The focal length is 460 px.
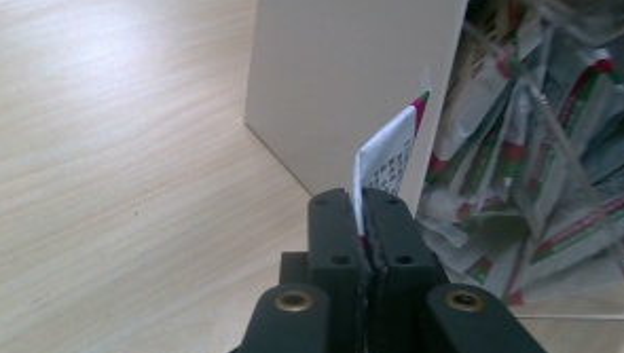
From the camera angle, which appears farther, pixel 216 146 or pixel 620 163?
pixel 216 146

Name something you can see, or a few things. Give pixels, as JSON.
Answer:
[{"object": "sachet", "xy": [388, 163]}]

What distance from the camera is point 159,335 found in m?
0.182

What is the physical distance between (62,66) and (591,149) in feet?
0.895

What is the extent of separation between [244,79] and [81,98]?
9.7 centimetres

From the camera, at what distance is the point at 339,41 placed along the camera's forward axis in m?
0.185

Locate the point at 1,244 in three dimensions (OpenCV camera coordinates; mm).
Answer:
(-133, 29, 192)

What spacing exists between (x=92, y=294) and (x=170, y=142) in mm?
93

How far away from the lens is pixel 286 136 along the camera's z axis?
0.239 meters

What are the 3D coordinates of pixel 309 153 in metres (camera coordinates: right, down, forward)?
(-0.001, -0.011, 0.229)

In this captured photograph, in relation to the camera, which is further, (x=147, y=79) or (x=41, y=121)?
(x=147, y=79)

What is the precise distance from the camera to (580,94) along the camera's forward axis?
6.43 inches

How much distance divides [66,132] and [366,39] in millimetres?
164

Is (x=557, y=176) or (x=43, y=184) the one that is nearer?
(x=557, y=176)

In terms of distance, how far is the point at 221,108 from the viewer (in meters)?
0.276

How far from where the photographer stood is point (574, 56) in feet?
0.537

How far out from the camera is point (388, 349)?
0.081 metres

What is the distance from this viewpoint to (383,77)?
0.173 m
